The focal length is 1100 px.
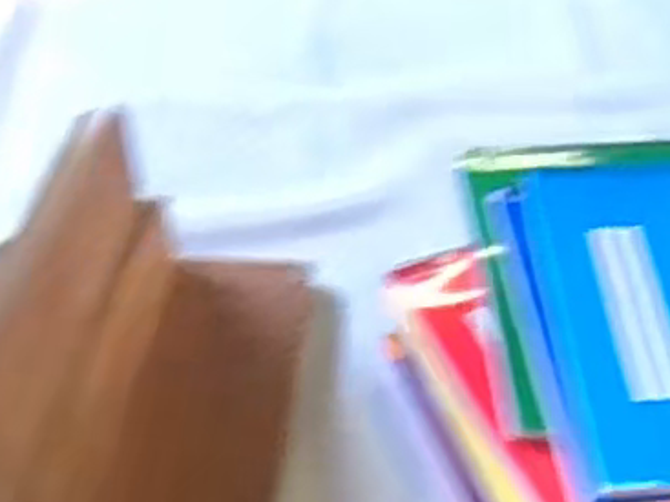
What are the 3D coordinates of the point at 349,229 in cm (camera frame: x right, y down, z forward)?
(1.0, -1.4, 68.3)

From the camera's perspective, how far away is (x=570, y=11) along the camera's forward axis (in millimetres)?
890

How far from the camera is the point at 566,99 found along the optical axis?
80.8cm

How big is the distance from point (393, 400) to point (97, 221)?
0.586 feet

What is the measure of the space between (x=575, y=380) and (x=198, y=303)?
0.211m

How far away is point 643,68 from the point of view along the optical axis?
0.827 meters

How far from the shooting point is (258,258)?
649 millimetres

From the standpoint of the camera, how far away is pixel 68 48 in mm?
863

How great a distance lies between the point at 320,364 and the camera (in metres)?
0.609

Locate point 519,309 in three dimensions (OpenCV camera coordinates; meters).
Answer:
(0.095, 0.030, 0.561)

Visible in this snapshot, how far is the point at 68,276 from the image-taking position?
534 millimetres

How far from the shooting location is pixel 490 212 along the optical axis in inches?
23.69

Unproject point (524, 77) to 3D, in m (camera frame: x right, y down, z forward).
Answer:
(0.148, -0.135, 0.842)

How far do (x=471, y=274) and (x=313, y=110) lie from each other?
25.5cm

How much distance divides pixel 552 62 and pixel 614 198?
278 millimetres

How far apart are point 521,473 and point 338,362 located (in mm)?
138

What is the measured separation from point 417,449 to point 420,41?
42.8 cm

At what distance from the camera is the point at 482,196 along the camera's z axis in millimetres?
613
